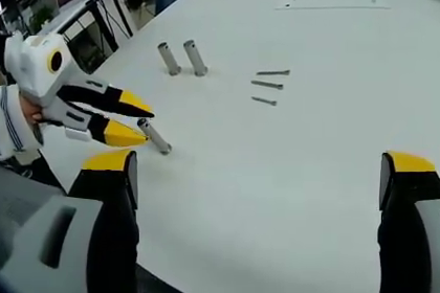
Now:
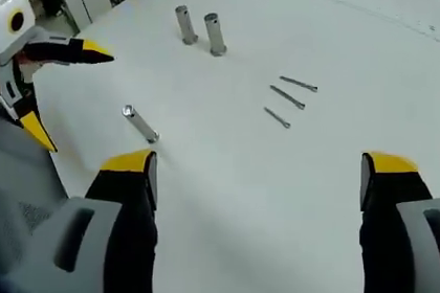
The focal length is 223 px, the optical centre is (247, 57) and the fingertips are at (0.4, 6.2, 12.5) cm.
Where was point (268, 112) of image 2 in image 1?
[255, 99]
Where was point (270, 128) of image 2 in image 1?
[259, 110]
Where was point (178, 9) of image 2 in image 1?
[160, 46]
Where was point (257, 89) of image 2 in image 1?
[241, 87]
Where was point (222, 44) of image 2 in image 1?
[203, 65]
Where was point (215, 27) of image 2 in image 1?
[194, 52]
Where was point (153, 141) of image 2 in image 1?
[167, 152]
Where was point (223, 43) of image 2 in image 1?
[204, 65]
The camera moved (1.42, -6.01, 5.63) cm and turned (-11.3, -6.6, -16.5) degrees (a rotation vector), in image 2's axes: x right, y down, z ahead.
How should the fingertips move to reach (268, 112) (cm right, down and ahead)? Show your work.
In image 1: (255, 99)
Lens distortion: small
Corrected for the turn = (255, 99) rotated by (11.3, 6.6, 16.5) degrees = (274, 59)
Parallax in y = 59 − 112 = -53 px
Pixels from centre = 59 − 57 = 2 px
Depth = (focal length × move down − pixels from centre × move ahead) ÷ parallax = (223 × (-6.01) − 2 × 5.63) ÷ (-53) = (-1340.23 − 11.26) ÷ (-53) = -1351.49 ÷ (-53) = 25.5 cm
Right of the camera = (x − centre x) × depth ÷ focal length = (268 − 247) × 25.5 ÷ 223 = 2.4 cm
Down from the camera = (y − centre y) × depth ÷ focal length = (112 − 57) × 25.5 ÷ 223 = 6.3 cm
From the fingertips = (right, down, depth) − fingertips = (2.4, 6.3, 25.5) − (0.4, 6.2, 12.5) = (2.0, 0.1, 13.0) cm
If I closed now, would that point be between the fingertips? no
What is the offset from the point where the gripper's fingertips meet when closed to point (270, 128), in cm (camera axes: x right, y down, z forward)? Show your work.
In image 1: (259, 110)
Lens distortion: small
Corrected for the turn = (259, 110) rotated by (11.3, 6.6, 16.5) degrees = (275, 71)
Parallax in y = 71 − 128 = -57 px
Pixels from centre = 71 − 57 = 14 px
Depth = (focal length × move down − pixels from centre × move ahead) ÷ parallax = (223 × (-6.01) − 14 × 5.63) ÷ (-57) = (-1340.23 − 78.82) ÷ (-57) = -1419.05 ÷ (-57) = 24.9 cm
Right of the camera ≈ 2.7 cm
Down from the camera ≈ 8.3 cm
From the fingertips = (right, down, depth) − fingertips = (2.7, 8.3, 24.9) − (0.4, 6.2, 12.5) = (2.3, 2.1, 12.4) cm
If I closed now, would that point be between the fingertips? no
